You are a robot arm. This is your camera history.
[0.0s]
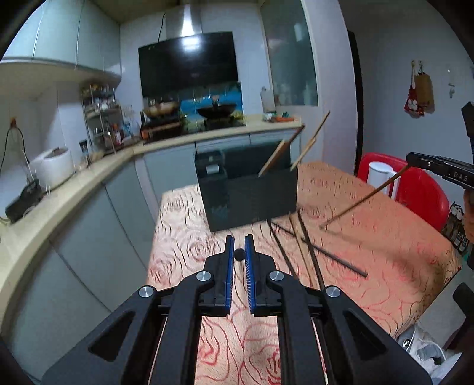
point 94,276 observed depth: 476 mm.
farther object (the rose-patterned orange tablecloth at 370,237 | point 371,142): Point 371,142.
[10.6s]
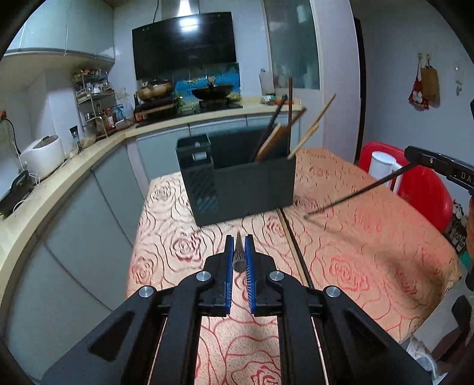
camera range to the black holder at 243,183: 322 mm.
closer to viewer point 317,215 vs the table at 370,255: The table at 370,255.
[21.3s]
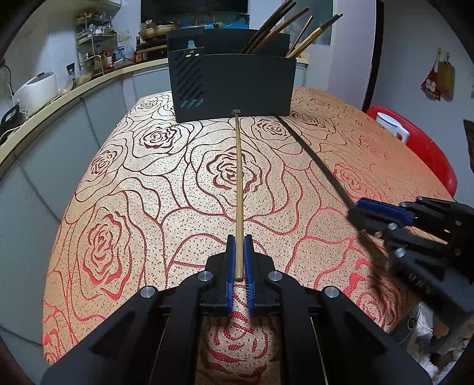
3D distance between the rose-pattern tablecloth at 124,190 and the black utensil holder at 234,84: 222 mm.
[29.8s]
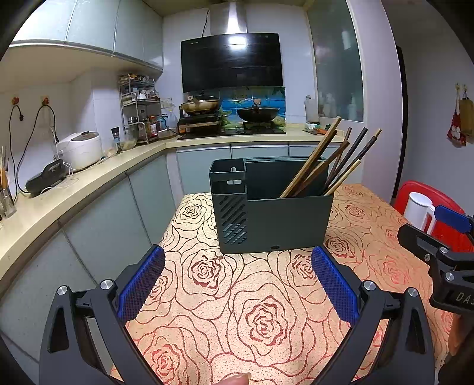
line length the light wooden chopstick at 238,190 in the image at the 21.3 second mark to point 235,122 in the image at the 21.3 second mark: 157 mm.
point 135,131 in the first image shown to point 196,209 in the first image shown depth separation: 942 mm.
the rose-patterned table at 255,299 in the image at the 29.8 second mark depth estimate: 240 mm.
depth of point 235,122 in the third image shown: 277 mm.
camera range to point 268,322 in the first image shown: 202 mm.
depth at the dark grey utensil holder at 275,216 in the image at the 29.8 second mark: 298 mm.
